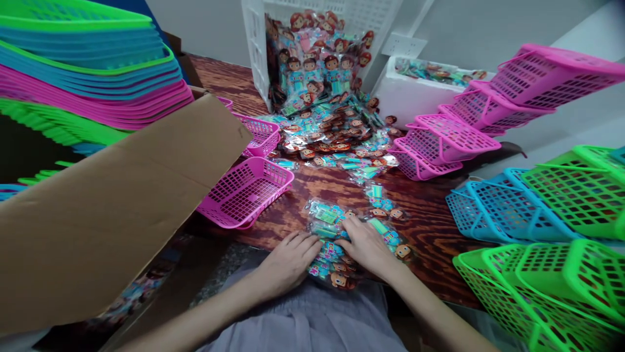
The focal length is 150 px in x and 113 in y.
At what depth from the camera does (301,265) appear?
268 millimetres

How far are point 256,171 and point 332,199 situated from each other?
0.800 feet

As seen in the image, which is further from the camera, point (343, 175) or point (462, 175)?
point (462, 175)

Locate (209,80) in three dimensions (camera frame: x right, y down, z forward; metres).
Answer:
(-0.518, -0.663, 0.796)

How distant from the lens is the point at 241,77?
0.863 meters

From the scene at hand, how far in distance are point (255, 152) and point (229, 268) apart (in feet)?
2.950

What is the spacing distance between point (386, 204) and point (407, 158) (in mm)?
222

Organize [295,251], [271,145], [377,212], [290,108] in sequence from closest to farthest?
[295,251]
[377,212]
[271,145]
[290,108]

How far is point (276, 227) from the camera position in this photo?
0.379 m

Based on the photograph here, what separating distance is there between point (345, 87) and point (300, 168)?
428 mm

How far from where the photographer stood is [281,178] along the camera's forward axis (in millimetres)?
421

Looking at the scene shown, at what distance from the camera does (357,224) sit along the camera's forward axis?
12.43 inches

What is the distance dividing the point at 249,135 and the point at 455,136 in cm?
51.7

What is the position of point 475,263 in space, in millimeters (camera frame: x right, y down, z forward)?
(362, 252, 326)

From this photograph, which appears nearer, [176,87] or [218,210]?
[176,87]

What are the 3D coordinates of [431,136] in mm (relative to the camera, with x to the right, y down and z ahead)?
(345, -145, 424)

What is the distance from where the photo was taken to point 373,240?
280 mm

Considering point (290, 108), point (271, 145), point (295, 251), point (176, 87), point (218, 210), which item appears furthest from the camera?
point (290, 108)

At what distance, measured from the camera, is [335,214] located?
1.345 feet

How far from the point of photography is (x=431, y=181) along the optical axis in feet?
1.825

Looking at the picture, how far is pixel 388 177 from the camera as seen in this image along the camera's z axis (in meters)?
0.540

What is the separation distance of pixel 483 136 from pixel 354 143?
352 mm

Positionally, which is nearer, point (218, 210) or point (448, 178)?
point (218, 210)
